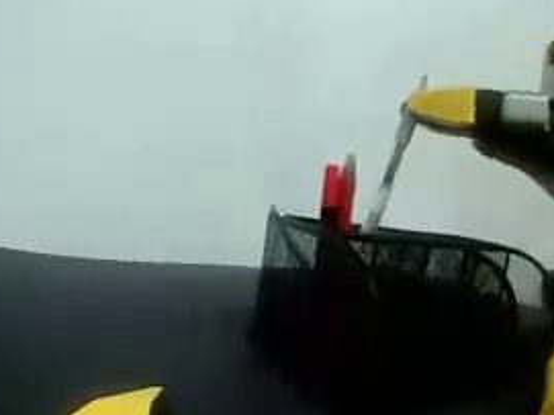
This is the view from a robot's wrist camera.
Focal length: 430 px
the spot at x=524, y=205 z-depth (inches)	39
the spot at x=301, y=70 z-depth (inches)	25
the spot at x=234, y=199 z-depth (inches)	24
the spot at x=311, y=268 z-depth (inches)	11
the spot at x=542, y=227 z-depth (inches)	42
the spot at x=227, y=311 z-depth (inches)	16
